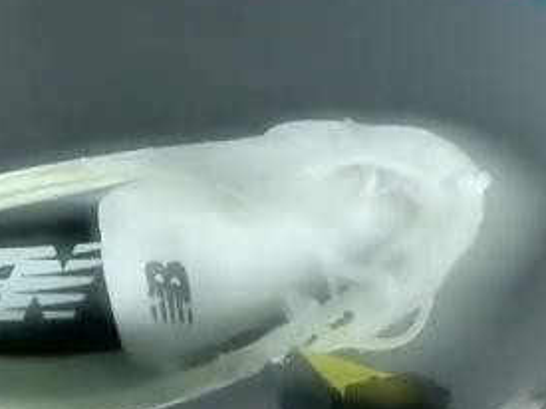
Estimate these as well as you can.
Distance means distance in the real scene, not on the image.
How much distance lies between point (x=38, y=263) and point (x=136, y=294), point to point?
~4.9 cm
Range to point (x=136, y=294)?
~10.9 cm
Give the depth of point (x=217, y=134) relative to the camera.
~20.0 cm
